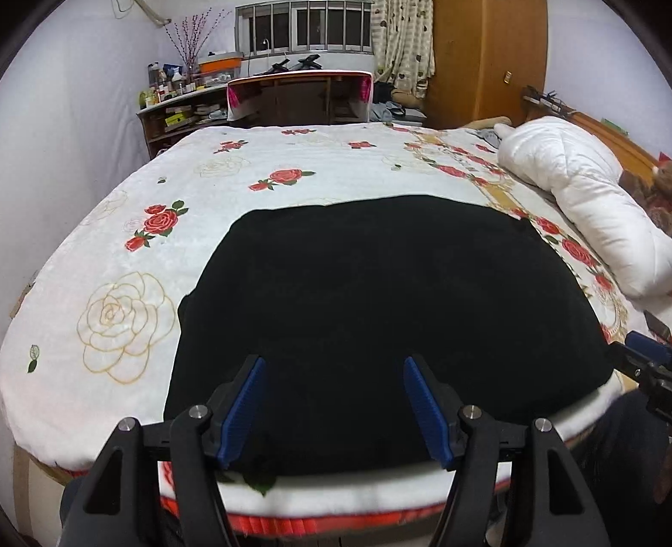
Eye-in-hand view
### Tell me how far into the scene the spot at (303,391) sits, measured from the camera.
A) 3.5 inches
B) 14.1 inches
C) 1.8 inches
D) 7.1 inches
D)

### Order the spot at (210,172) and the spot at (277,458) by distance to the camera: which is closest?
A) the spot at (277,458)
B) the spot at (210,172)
A)

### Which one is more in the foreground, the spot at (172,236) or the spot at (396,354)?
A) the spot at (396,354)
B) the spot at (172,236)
A)

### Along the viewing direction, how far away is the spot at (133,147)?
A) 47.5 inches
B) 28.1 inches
A)

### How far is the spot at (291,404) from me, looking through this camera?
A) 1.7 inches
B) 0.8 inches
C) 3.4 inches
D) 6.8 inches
D)

